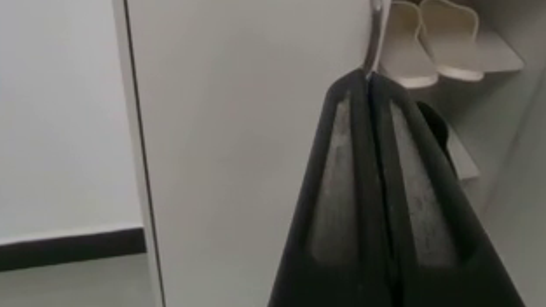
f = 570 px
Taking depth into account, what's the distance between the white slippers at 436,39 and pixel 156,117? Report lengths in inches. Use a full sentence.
In the real scene, the white slippers at 436,39 and pixel 156,117 are separated by 12.4in, point to point.
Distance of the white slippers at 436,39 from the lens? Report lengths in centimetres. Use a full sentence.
The z-distance from the camera to the white slippers at 436,39 is 59.8cm.
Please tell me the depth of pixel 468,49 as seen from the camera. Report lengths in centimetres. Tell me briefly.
The distance from the camera to pixel 468,49 is 59.0cm.
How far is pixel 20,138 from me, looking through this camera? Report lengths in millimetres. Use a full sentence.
Seen from the camera, pixel 20,138 lies at a depth of 754mm.
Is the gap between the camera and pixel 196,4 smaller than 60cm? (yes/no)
Yes
